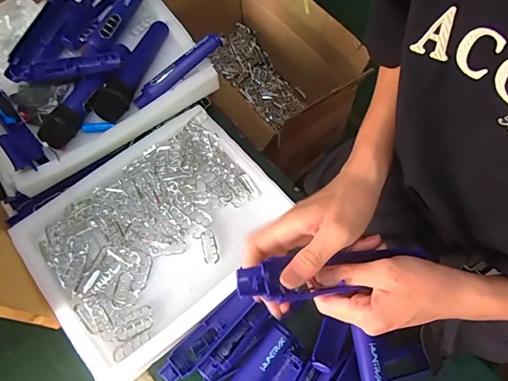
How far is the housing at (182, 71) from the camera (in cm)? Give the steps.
Endpoints: (135, 104), (220, 36)
Physical size ≈ 17.6 cm
Apparent size = √((220 - 135)² + (104 - 36)²) = 109 px
Focal length ≈ 400 px
Distance = focal length · physical size / apparent size = 400 · 17.6 / 109 = 64.6 cm
